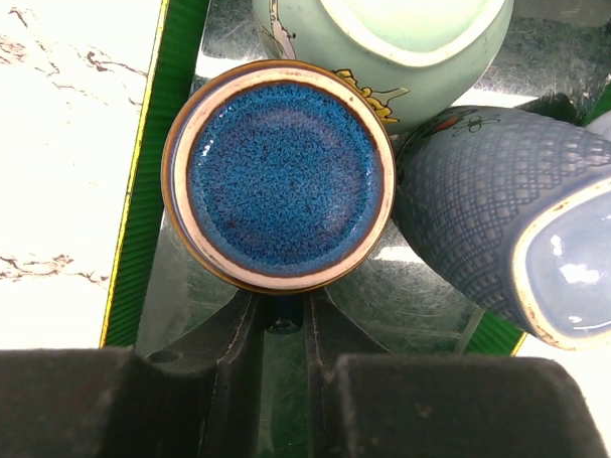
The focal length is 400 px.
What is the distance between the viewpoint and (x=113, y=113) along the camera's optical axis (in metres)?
0.17

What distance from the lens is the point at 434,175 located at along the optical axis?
0.13 m

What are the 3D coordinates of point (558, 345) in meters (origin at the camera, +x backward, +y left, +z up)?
(-0.097, -0.063, -0.029)

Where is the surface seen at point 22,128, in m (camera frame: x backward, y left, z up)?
(-0.174, 0.127, 0.045)

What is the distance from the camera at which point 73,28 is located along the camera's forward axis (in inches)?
6.33

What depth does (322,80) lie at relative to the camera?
0.10m

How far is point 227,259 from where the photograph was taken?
10.0 cm

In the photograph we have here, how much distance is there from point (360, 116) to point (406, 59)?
19 mm

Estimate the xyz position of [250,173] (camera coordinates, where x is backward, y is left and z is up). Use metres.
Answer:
(-0.100, 0.014, 0.014)

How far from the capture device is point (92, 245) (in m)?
0.19

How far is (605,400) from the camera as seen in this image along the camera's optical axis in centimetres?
21.2

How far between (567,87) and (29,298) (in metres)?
0.27

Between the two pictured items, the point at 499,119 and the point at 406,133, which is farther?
the point at 406,133

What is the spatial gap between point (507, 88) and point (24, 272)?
0.792 feet

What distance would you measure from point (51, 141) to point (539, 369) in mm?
202

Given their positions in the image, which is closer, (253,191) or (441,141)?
(253,191)

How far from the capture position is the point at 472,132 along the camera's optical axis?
12.6cm

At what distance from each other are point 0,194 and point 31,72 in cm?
6.0

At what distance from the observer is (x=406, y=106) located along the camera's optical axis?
0.12 m

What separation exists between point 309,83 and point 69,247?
15.6 centimetres

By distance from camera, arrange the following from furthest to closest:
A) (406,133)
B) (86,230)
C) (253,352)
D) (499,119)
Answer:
(86,230), (406,133), (499,119), (253,352)

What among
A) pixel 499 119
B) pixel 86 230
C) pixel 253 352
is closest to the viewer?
pixel 253 352

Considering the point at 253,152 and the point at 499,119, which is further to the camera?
the point at 499,119
